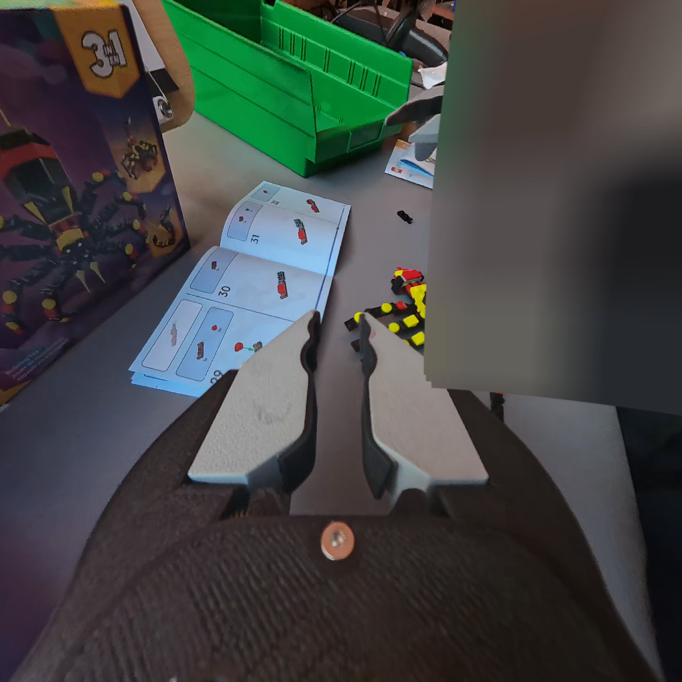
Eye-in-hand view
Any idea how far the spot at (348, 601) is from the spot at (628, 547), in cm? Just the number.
23.9
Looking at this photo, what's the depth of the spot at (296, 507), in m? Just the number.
0.154
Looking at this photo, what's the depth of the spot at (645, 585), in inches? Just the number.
6.6
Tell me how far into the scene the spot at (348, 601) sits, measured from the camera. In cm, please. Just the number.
4.3
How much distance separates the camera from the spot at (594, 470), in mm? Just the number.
203
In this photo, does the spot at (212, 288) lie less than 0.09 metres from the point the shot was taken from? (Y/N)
N
